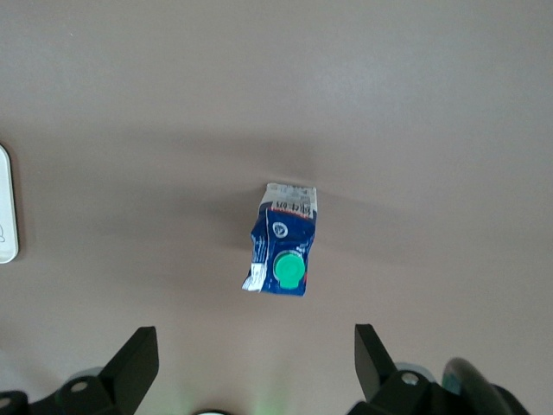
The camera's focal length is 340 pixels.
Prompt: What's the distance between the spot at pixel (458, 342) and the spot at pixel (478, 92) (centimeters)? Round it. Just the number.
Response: 41

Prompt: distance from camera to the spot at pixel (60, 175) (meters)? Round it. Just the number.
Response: 0.54

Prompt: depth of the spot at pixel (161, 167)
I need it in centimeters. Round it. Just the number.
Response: 53

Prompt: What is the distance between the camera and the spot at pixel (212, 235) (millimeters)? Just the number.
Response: 552

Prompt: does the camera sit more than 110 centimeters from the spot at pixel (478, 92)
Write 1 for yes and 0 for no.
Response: 0

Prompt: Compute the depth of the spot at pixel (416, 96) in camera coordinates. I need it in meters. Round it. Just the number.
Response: 0.46

